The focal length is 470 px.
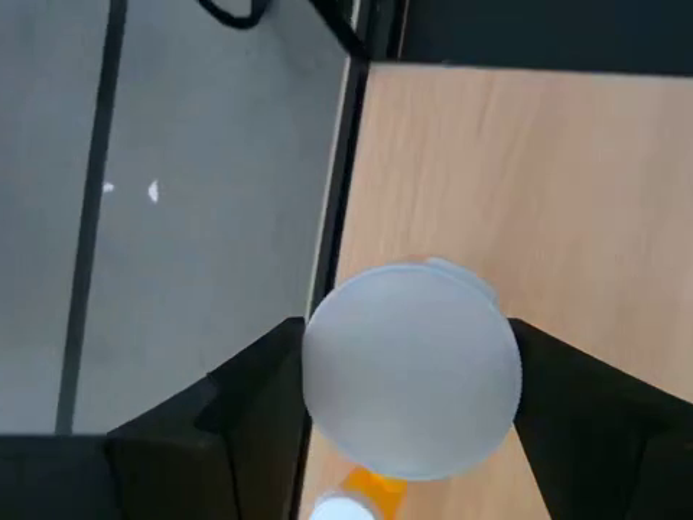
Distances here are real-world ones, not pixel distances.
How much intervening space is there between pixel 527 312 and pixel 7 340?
6.057 feet

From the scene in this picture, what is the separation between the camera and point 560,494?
0.077 metres

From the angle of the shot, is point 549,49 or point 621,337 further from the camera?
point 549,49

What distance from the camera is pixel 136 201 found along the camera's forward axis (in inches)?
54.03

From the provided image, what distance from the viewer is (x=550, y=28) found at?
8.95 inches

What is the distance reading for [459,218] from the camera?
0.641 feet

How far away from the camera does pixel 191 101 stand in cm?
123.8

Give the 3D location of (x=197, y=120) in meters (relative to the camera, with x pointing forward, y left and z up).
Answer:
(1.209, 0.379, 0.355)

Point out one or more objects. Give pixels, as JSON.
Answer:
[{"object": "white-capped orange bottle", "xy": [345, 507]}]

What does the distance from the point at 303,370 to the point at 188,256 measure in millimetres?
1219

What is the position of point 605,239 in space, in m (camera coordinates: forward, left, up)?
(0.177, -0.101, 0.008)

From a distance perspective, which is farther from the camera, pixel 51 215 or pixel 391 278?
pixel 51 215

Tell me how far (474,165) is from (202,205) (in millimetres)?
1107

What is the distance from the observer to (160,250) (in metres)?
1.321

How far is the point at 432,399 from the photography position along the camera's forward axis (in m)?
0.089

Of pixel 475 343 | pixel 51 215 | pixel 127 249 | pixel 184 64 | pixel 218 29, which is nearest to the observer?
pixel 475 343

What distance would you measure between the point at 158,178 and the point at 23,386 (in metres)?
0.851

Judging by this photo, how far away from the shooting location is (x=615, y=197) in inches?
6.91
